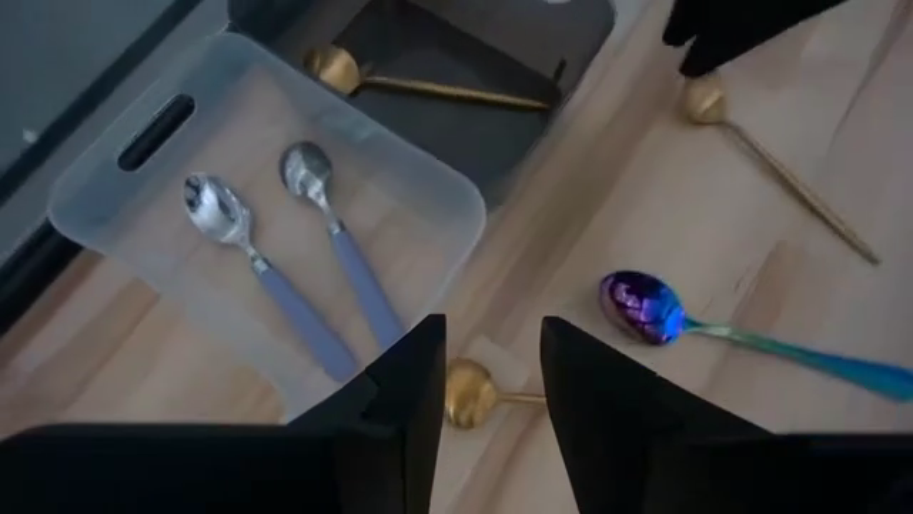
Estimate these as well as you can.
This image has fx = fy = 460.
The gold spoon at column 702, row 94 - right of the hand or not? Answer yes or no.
Yes.
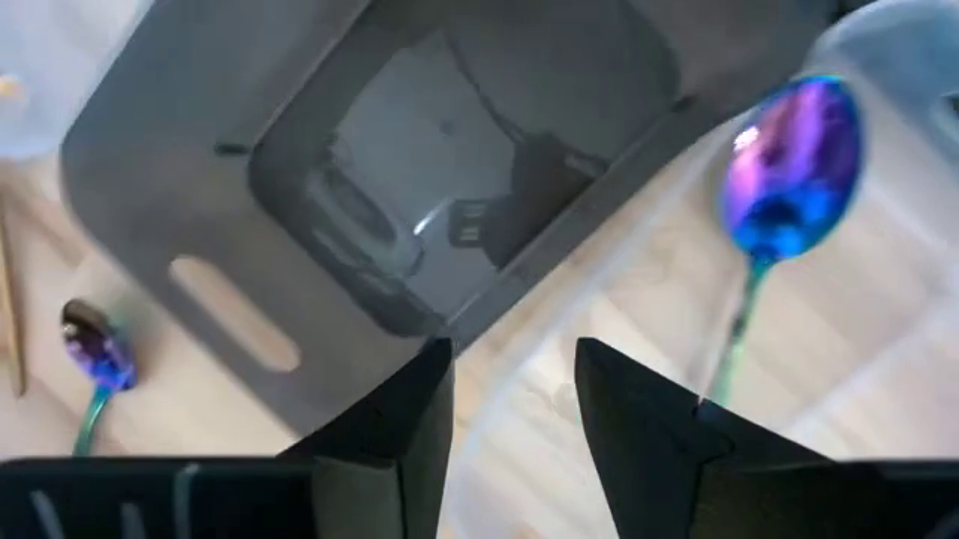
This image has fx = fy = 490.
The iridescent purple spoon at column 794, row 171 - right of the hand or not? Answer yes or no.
Yes.
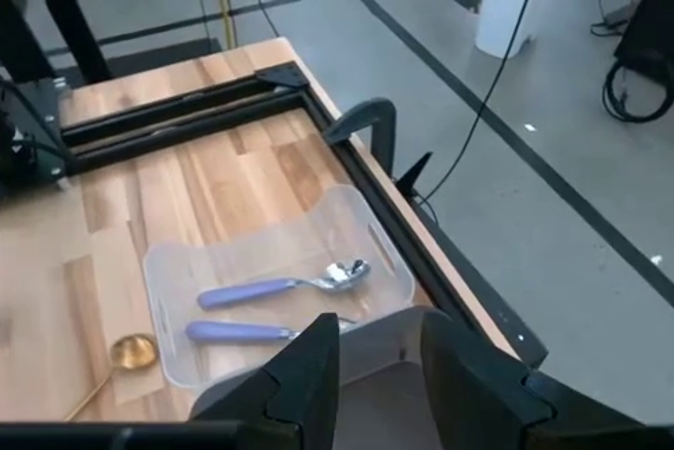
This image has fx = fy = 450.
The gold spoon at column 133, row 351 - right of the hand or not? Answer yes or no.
No.
